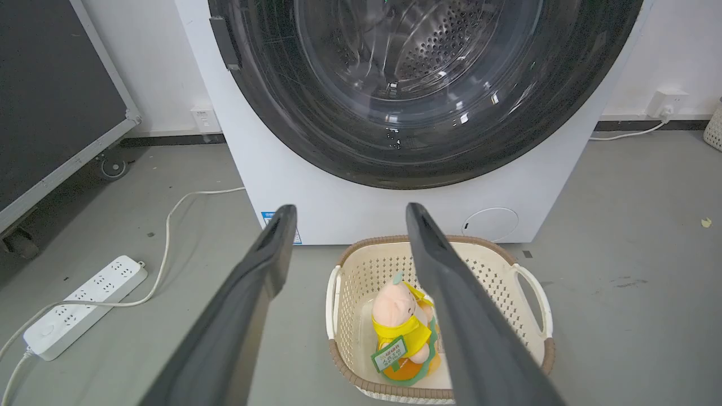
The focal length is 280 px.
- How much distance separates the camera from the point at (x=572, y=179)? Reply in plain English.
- The camera is separated from the point at (x=572, y=179) by 31.6 inches.
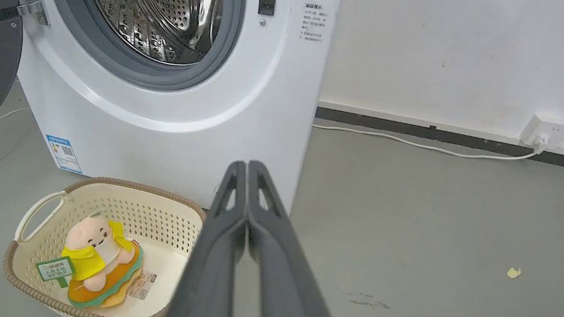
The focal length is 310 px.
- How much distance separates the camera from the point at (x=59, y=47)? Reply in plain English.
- The camera is separated from the point at (x=59, y=47) by 20.0 inches.
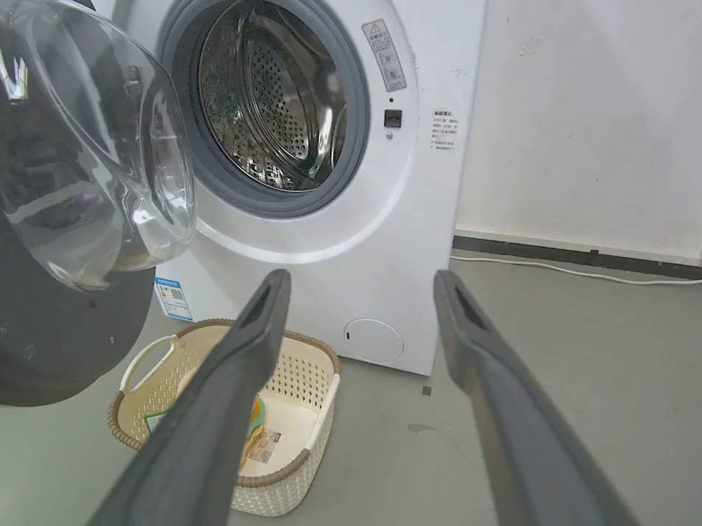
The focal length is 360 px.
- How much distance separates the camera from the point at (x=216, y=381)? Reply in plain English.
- The camera is separated from the point at (x=216, y=381) by 2.8 inches.
